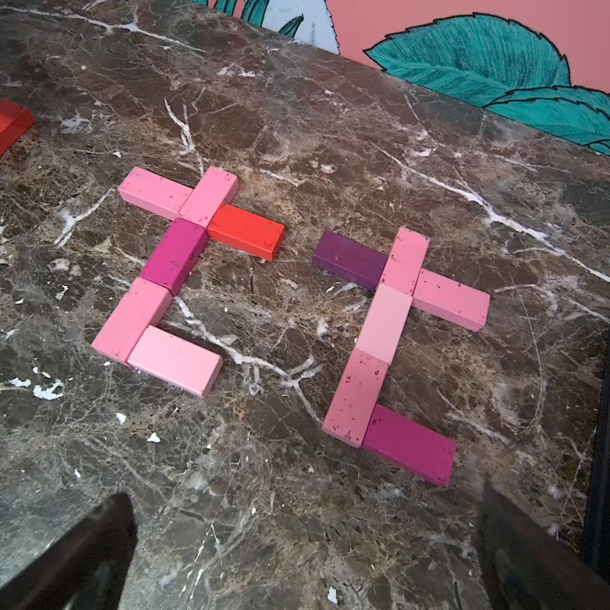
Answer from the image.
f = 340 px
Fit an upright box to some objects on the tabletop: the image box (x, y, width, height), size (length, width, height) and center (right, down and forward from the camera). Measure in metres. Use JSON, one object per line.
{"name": "red block", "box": [207, 204, 78, 57], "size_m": [0.062, 0.031, 0.015], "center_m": [-0.051, -0.057, 0.302]}

